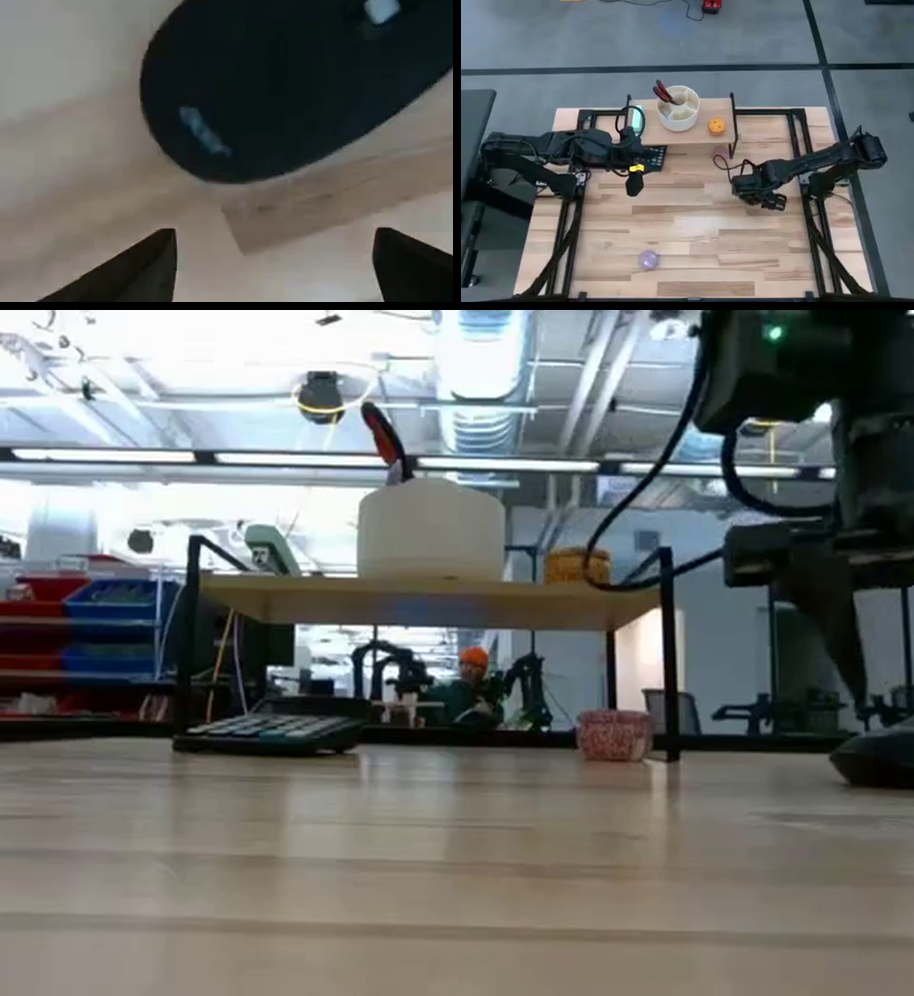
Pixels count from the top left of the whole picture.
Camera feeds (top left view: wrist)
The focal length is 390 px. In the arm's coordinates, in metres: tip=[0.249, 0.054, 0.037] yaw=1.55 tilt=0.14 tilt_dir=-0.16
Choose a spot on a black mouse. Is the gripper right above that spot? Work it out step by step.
Black mouse: at (318, 65)
Going straight down, the gripper lands at: (274, 187)
Error right in the image ≈ 0.009 m
Error up in the image ≈ 0.045 m
Image right, in the arm's axes = (cos(yaw), sin(yaw)) = (cos(1.55), sin(1.55)) = (0.021, 1.000)
Image up, in the arm's axes = (-sin(yaw), cos(yaw)) = (-1.000, 0.021)
Move = error right · image right + error up · image up = 0.009 · (0.021, 1.000) + 0.045 · (-1.000, 0.021) = (-0.045, 0.010) m
New position = tip + move = (0.249, 0.054) + (-0.045, 0.010) = (0.204, 0.064) m
Distance to move = √((-0.045)² + 0.010²) = 0.046 m
Lined up (within 0.02 m)? 0.046 ≥ 0.02, so no
